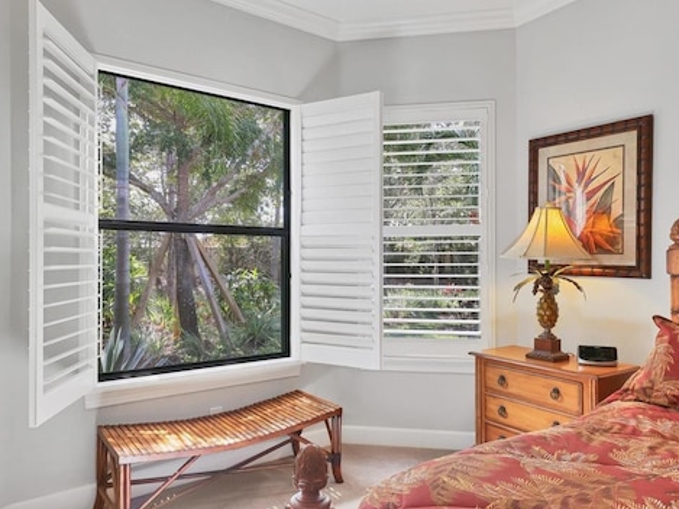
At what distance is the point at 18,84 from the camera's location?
97.2 inches

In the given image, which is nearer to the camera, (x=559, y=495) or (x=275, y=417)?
(x=559, y=495)

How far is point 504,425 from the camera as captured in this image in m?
2.83

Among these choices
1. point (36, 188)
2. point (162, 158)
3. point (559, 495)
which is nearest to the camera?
point (559, 495)

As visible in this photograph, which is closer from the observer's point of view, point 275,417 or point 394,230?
point 275,417

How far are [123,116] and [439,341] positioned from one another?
2349mm

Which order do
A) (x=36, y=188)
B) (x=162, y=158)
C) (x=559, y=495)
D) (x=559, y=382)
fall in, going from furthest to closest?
(x=162, y=158), (x=559, y=382), (x=36, y=188), (x=559, y=495)

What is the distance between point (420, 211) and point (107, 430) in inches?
87.9

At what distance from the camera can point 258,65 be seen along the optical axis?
330 centimetres

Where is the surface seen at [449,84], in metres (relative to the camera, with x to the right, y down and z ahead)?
(0.73, -1.12, 3.46)

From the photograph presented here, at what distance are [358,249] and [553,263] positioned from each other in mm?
1193

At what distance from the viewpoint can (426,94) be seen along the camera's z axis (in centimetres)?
349

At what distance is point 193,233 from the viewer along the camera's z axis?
314 centimetres

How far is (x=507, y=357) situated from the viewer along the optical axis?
9.25ft

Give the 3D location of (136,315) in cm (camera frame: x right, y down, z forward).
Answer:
(-113, 35, 294)

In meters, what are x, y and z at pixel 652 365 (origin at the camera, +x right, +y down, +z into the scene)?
(1.21, 0.43, 2.01)

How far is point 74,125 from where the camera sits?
2.62 metres

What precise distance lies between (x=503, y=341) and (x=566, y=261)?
666 millimetres

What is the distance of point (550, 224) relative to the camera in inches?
110

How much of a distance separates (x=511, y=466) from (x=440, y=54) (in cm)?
287

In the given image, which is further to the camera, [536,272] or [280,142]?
[280,142]

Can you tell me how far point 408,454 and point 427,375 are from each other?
0.52 meters

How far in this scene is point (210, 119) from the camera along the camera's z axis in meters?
3.22
